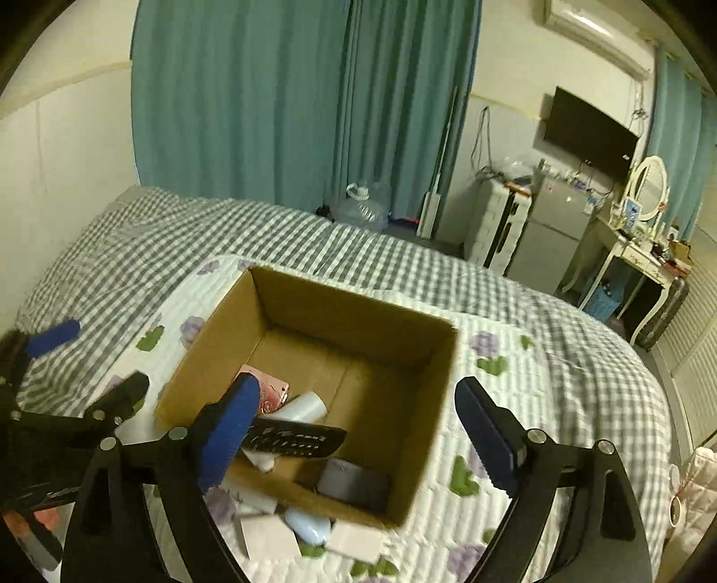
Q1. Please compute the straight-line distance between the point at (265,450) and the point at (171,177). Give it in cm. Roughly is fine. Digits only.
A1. 108

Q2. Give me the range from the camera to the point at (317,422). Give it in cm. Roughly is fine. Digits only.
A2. 28

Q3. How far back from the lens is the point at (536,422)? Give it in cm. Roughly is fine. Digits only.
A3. 26

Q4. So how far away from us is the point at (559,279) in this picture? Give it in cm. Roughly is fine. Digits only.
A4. 149

